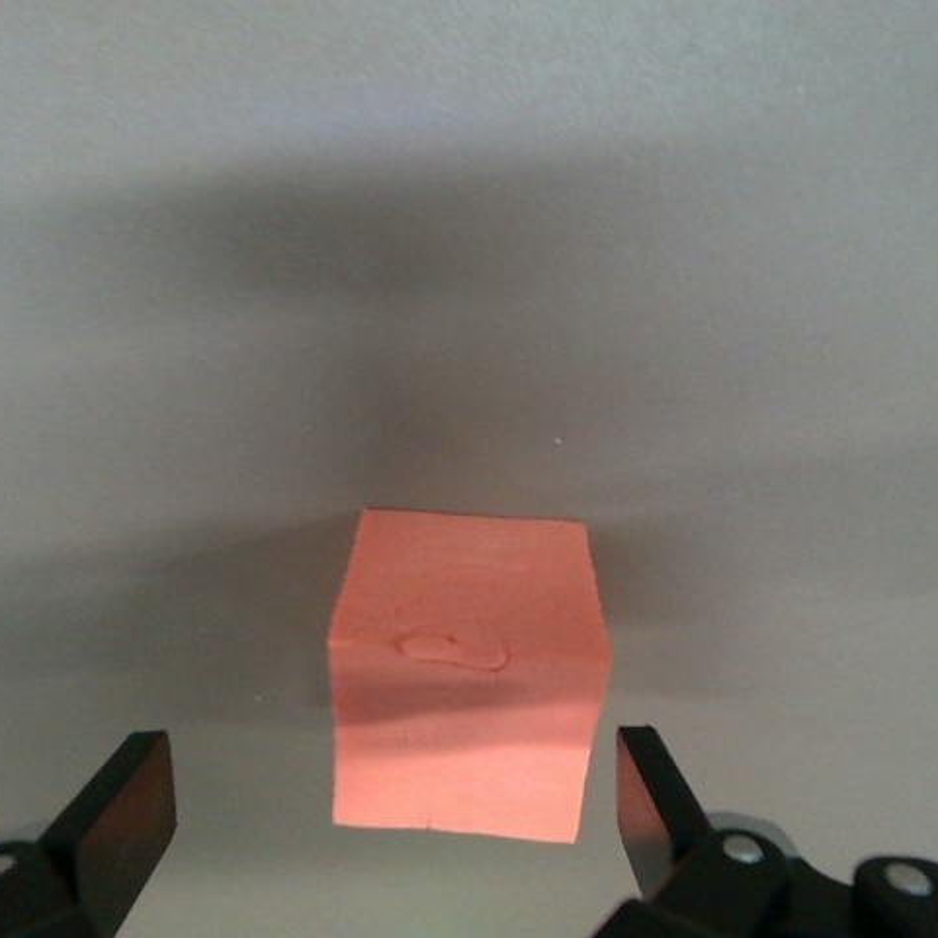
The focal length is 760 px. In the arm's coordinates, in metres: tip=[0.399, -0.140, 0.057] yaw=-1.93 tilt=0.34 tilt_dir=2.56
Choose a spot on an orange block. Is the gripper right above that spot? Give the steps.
Orange block: at (462, 675)
Where the gripper would land: (401, 717)
Gap right in the image ≈ 0.014 m
Gap up in the image ≈ 0.014 m
Image right, in the arm's axes = (cos(yaw), sin(yaw)) = (cos(-1.93), sin(-1.93)) = (-0.352, -0.936)
Image up, in the arm's axes = (-sin(yaw), cos(yaw)) = (0.936, -0.352)
Move = gap right · image right + gap up · image up = 0.014 · (-0.352, -0.936) + 0.014 · (0.936, -0.352) = (0.008, -0.018) m
Goal = tip + move = (0.399, -0.140) + (0.008, -0.018) = (0.407, -0.158) m
Distance to move = √(0.008² + (-0.018)²) = 0.01970 m
Lined up (within 0.02 m)? 0.01970 < 0.02, so yes
